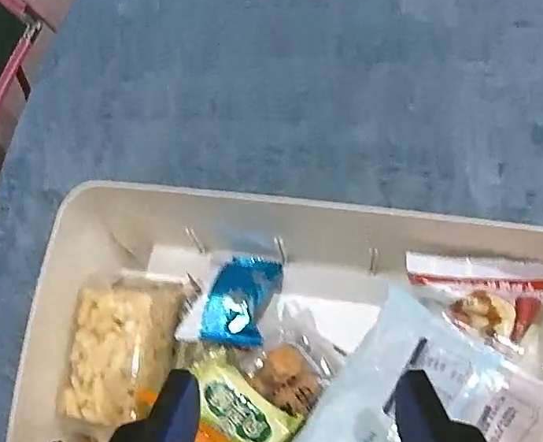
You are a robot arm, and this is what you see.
**ok so the blue foil pack at column 237, row 304 and the blue table at column 374, row 83, which one is further away from the camera in this shot**
The blue table is further.

**Tell me how far into the scene the red-and-white pack at column 485, row 292 sits, measured from the camera. Round it.**
It's 24 centimetres away.

**Estimate the true distance between the red-and-white pack at column 485, row 292 and the green pack at column 245, row 414. Round it.**
It comes to 15 centimetres.

